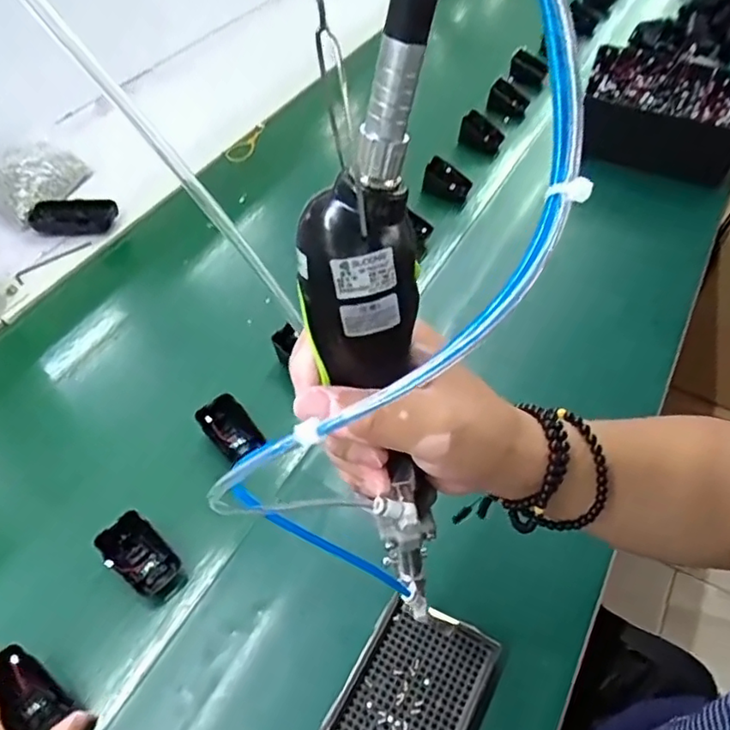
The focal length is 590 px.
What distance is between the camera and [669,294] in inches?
40.10

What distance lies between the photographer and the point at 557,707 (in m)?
0.513

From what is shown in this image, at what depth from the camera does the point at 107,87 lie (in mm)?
274

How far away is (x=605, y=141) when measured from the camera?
89.6 centimetres

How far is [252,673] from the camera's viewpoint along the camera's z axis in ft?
1.515

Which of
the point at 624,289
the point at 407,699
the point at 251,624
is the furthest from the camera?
the point at 624,289

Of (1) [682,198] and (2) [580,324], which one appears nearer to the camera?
(1) [682,198]

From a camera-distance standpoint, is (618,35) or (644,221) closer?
(644,221)

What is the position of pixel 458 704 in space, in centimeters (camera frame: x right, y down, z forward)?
(7.2, 26.1, 43.7)

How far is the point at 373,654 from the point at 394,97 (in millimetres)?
407

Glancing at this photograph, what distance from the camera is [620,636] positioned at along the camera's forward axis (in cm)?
59.4

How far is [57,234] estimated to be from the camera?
0.784m

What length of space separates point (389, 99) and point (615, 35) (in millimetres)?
1388

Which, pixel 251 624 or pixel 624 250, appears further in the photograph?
pixel 624 250

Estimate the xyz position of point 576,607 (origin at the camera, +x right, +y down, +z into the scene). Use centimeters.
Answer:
(19.2, 22.1, 52.4)

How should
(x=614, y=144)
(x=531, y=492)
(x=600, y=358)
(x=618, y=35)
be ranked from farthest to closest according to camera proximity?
1. (x=618, y=35)
2. (x=600, y=358)
3. (x=614, y=144)
4. (x=531, y=492)

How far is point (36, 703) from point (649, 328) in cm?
104.3

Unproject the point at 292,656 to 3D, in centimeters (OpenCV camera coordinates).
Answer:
(-6.6, 26.4, 51.7)

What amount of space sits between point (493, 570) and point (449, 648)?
95 mm

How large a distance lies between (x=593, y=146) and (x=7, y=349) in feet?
2.830

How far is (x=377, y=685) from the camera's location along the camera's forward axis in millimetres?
442

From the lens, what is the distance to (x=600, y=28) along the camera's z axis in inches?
51.58

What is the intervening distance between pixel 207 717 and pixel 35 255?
610mm
